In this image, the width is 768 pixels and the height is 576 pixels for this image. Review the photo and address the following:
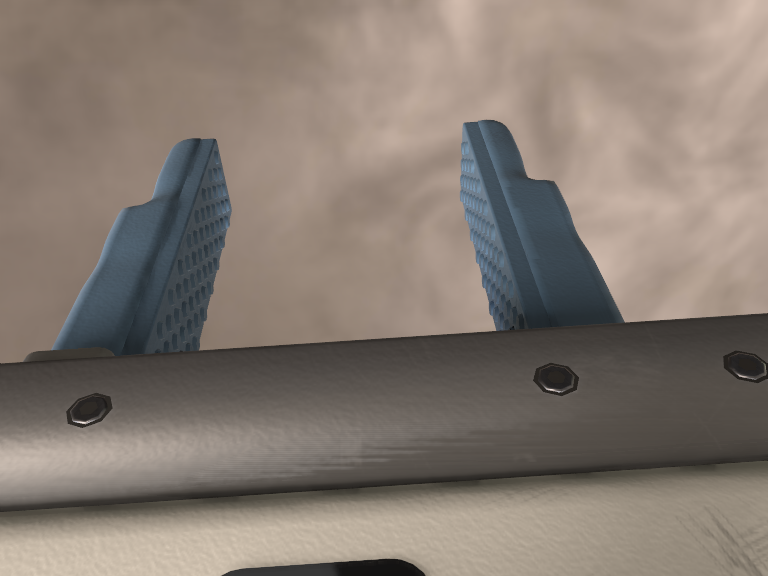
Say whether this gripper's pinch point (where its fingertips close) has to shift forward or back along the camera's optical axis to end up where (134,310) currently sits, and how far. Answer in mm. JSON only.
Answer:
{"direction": "back", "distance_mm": 56}

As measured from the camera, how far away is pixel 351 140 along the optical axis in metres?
0.225

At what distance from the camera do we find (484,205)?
0.128m

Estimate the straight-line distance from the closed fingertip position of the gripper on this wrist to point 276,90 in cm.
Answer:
6.7

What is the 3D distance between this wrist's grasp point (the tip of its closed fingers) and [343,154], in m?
0.069

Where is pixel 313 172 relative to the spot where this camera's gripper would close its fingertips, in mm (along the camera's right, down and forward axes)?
(-15, -11, 71)

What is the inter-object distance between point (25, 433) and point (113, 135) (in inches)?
6.76

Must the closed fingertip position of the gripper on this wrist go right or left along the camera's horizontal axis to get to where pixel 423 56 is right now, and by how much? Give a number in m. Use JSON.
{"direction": "right", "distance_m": 0.022}

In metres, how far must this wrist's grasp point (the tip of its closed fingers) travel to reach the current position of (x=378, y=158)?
0.071

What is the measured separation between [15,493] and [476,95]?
185 millimetres

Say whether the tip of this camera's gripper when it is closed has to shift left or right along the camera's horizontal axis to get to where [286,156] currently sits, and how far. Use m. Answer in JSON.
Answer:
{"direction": "left", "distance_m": 0.023}

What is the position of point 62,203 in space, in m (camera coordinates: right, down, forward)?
(-0.113, -0.030, 0.236)

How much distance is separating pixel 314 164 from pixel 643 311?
0.490ft

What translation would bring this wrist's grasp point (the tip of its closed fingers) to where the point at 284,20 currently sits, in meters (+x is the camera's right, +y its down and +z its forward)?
(-0.020, -0.051, 0.039)

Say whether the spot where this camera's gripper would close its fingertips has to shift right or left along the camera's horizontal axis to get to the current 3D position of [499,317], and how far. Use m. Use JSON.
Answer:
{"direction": "right", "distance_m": 0.030}

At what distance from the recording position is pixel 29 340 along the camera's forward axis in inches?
10.81

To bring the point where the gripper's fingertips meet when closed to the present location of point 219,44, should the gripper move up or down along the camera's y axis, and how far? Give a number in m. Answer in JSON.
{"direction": "up", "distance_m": 0.045}

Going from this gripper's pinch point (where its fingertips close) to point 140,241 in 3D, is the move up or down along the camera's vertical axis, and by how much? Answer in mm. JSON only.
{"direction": "down", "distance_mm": 21}

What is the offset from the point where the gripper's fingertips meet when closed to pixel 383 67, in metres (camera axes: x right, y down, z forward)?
(0.010, -0.040, 0.049)

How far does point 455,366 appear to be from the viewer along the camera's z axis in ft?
0.246
